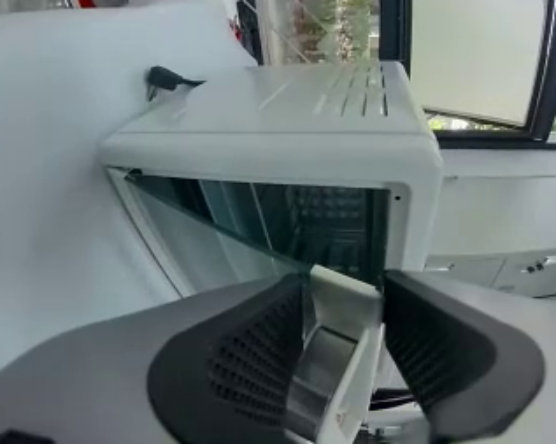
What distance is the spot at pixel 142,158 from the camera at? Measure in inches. Approx. 7.7 in
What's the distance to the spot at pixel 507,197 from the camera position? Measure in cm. Approx. 81.1 cm
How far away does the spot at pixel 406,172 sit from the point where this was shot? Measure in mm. Approx. 126 mm
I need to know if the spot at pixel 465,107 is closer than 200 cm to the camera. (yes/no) Yes
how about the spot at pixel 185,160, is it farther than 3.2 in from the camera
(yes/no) Yes
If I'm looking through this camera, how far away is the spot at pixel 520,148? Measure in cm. Approx. 98.8 cm
